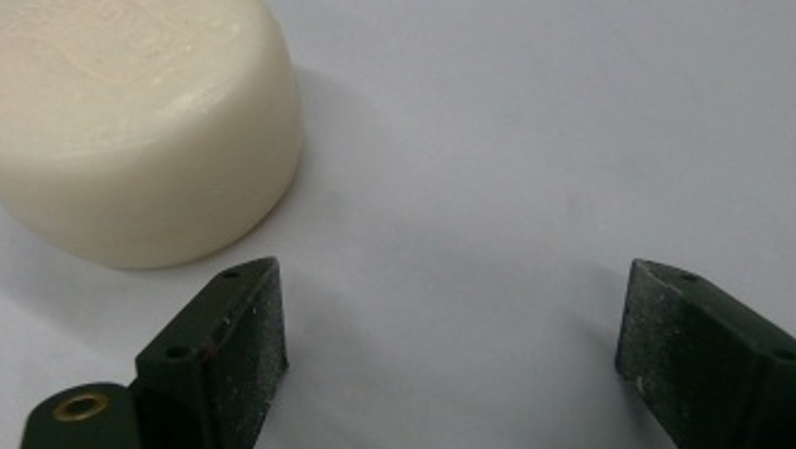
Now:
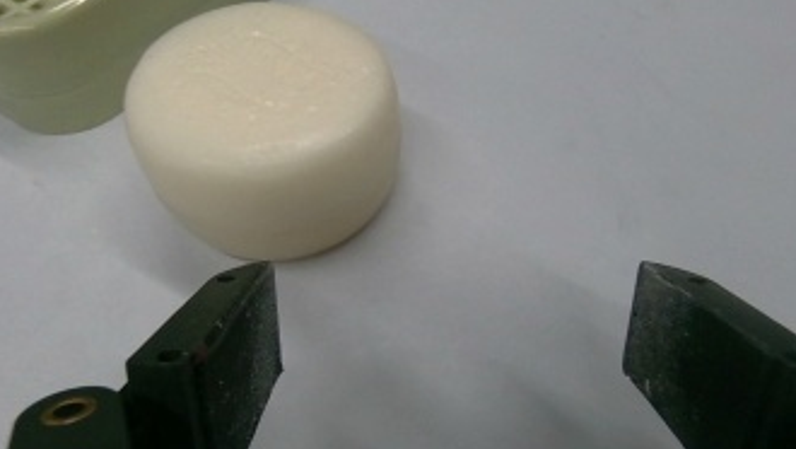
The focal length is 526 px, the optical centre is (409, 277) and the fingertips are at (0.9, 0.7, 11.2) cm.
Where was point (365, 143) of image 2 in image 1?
[235, 123]
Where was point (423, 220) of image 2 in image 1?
[338, 212]
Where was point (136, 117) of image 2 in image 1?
out of view
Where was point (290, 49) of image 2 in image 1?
[143, 4]
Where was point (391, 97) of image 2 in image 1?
[276, 63]
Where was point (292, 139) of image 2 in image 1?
[138, 121]
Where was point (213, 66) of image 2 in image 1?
[44, 28]
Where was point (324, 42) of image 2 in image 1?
out of view
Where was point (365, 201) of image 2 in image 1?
[260, 190]
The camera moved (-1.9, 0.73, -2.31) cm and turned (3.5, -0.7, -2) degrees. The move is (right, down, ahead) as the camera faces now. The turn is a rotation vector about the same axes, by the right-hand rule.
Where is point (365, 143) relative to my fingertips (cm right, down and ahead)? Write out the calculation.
Match in image 1: (235, 123)
Lens distortion: small
Corrected for the turn = (235, 123) rotated by (-3.5, 0.7, 2) degrees = (250, 152)
Shift in x = 250 - 365 = -115 px
Pixels from centre = 250 - 409 = -159 px
Depth = (focal length · move right - pixels from centre · move ahead) / shift = (526 · (-1.9) - (-159) · (-2.31)) / (-115) = (-999.4 - 367.29) / (-115) = -1366.69 / (-115) = 11.9 cm
Right of the camera = (x - centre x) · depth / focal length = (365 - 409) · 11.9 / 526 = -1.0 cm
Down from the camera = (y - centre y) · depth / focal length = (143 - 277) · 11.9 / 526 = -3.0 cm
Offset = (right, down, depth) - fingertips = (-1.0, -3.0, 11.9) - (0.9, 0.7, 11.2) = (-1.9, -3.7, 0.7) cm
Would the fingertips close on that exact spot? no
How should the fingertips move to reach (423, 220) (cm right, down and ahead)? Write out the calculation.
Match in image 1: (338, 212)
Lens distortion: small
Corrected for the turn = (338, 212) rotated by (-3.5, 0.7, 2) degrees = (347, 242)
Shift in x = 347 - 423 = -76 px
Pixels from centre = 347 - 409 = -62 px
Depth = (focal length · move right - pixels from centre · move ahead) / shift = (526 · (-1.9) - (-62) · (-2.31)) / (-76) = (-999.4 - 143.22) / (-76) = -1142.62 / (-76) = 15.0 cm
Right of the camera = (x - centre x) · depth / focal length = (423 - 409) · 15.0 / 526 = 0.4 cm
Down from the camera = (y - centre y) · depth / focal length = (220 - 277) · 15.0 / 526 = -1.6 cm
Offset = (right, down, depth) - fingertips = (0.4, -1.6, 15.0) - (0.9, 0.7, 11.2) = (-0.5, -2.3, 3.8) cm
Would the fingertips close on that exact spot? no
